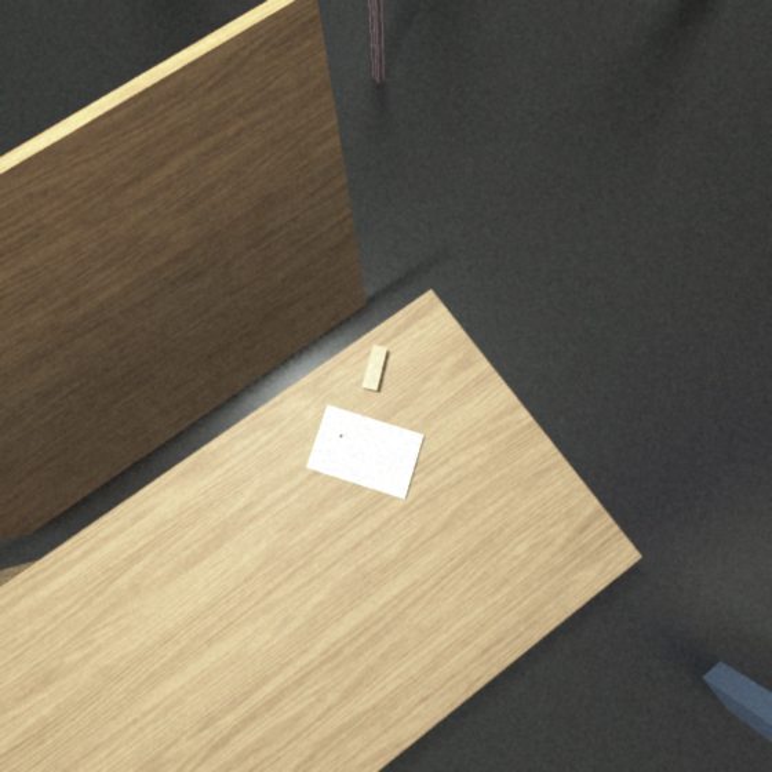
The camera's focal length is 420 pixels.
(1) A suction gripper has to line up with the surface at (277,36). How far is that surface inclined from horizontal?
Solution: 90 deg
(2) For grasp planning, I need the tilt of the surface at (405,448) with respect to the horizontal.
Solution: 0 deg
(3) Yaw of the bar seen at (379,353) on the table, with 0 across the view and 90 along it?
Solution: 77 deg
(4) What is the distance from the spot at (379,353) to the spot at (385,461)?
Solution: 204 millimetres
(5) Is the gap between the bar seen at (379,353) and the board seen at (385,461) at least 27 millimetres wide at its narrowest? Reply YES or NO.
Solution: YES
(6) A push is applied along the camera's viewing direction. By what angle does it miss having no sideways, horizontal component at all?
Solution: 10 deg
